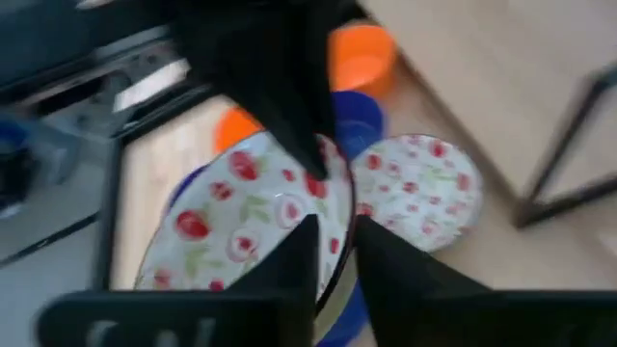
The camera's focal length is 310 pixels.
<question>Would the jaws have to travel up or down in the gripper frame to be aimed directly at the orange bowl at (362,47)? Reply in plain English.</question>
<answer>In the gripper's frame, pointing straight at the orange bowl at (362,47) requires the gripper to move up.</answer>
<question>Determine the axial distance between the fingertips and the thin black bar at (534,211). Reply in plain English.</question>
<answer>The along-axis distance from the fingertips to the thin black bar at (534,211) works out to 12.2 centimetres.</answer>
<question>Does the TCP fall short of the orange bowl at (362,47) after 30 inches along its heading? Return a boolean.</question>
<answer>false</answer>
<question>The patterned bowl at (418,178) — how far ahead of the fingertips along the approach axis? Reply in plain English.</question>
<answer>Along the gripper's pointing direction, the patterned bowl at (418,178) lies ahead of the fingertips by 19.8 centimetres.</answer>
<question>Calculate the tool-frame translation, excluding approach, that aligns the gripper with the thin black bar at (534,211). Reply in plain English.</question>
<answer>The sideways and vertical offset from the gripper's axis to the thin black bar at (534,211) is 16.4 centimetres right and 5.2 centimetres down.</answer>
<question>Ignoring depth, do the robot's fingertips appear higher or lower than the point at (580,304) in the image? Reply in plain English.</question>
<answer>In the image, the robot's fingertips appear higher than the point at (580,304).</answer>
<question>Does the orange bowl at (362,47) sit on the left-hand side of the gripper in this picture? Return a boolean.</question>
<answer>false</answer>
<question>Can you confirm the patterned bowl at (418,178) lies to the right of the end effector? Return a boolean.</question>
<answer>true</answer>
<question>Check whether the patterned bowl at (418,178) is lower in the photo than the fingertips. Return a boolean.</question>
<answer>False.</answer>
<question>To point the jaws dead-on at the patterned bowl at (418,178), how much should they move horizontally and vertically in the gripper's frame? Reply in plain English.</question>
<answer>In the gripper frame, pointing the fingers straight at the patterned bowl at (418,178) calls for a shift of 9.7 centimetres right and 5.3 centimetres down.</answer>
